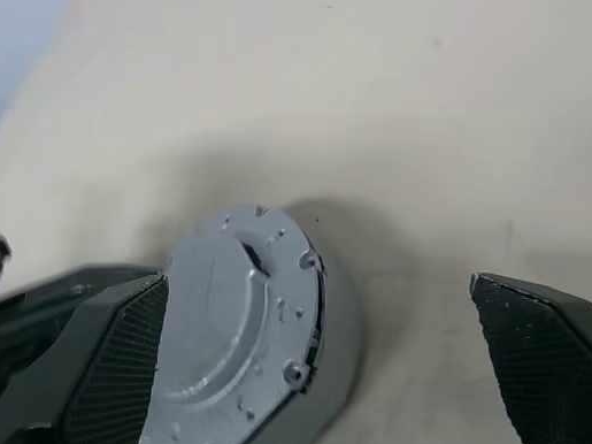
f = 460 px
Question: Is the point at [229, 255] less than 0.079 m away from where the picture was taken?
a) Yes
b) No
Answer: b

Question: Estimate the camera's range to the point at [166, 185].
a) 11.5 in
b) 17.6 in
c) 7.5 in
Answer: a

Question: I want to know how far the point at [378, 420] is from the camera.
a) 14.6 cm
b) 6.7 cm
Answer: a

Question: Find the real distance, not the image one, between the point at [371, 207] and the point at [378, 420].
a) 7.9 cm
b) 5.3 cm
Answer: a

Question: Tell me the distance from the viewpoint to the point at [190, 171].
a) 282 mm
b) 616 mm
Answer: a

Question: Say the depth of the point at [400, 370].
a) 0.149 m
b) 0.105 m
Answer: a

